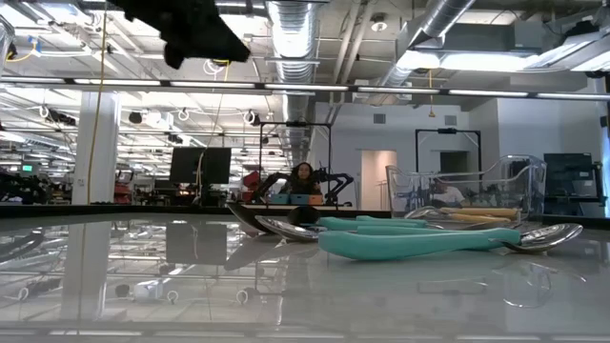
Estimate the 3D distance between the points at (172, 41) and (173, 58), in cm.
2.3
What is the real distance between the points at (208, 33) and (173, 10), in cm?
5.9
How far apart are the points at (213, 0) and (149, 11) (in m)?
0.071
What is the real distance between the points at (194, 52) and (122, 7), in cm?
8.6
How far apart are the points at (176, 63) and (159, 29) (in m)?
0.071
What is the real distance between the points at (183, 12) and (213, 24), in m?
0.067
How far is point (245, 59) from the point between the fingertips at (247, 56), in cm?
0.5
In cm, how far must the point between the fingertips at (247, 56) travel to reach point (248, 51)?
0.9
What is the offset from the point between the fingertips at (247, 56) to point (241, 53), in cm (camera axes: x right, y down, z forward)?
-0.5, 0.1, -1.3
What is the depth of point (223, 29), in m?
0.381
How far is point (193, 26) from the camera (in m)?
0.359
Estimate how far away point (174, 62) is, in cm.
43.3
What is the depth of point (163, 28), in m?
0.360
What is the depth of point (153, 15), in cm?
34.9
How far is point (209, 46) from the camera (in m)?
0.375
